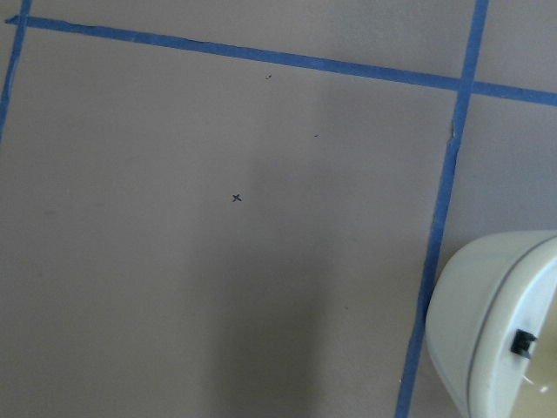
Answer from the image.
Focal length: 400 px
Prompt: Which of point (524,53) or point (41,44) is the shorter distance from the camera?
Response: Point (524,53).

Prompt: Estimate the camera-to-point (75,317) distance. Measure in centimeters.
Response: 36.1 cm.

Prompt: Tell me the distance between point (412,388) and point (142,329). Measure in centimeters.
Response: 23.3 cm.

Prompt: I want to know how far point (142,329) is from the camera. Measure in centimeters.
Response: 35.3 cm.

